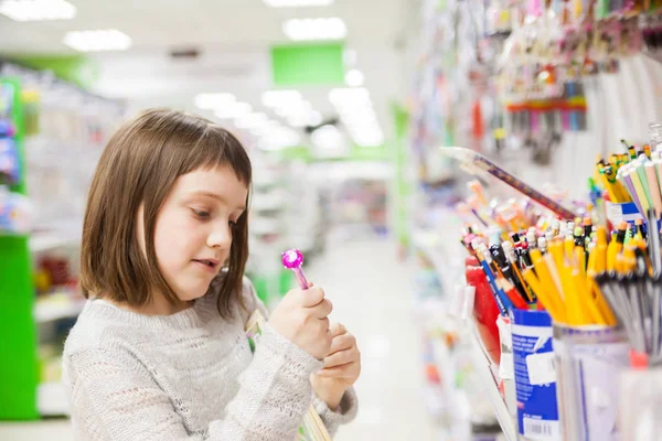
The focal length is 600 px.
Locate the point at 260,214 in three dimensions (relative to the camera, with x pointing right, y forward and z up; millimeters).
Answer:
(-1065, 9102, 92)

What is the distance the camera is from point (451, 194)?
365cm

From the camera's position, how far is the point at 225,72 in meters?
7.25

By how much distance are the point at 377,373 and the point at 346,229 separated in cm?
1486

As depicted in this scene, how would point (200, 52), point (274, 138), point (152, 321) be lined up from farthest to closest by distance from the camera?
point (274, 138) → point (200, 52) → point (152, 321)

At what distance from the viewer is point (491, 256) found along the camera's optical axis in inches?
30.6

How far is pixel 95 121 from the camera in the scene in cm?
480

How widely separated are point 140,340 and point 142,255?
0.14 metres

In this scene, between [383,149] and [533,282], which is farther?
[383,149]

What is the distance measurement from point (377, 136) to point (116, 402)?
17.6 m

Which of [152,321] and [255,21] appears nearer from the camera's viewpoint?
[152,321]

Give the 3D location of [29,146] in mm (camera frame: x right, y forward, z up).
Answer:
(-1982, 3934, 489)

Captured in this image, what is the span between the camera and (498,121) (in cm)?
218

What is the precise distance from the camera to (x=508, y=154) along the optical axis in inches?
106

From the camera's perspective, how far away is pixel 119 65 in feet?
24.1

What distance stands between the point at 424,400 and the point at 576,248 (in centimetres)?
365

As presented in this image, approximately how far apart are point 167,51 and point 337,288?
3.97 meters

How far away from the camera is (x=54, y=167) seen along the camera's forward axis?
4.35m

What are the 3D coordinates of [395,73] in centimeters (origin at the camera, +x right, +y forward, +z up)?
(95, 884, 217)

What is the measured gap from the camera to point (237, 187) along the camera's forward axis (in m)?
1.02

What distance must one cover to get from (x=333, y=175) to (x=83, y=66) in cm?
1323

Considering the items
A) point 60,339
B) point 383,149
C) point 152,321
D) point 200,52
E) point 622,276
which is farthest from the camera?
point 383,149

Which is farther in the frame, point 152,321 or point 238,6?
point 238,6
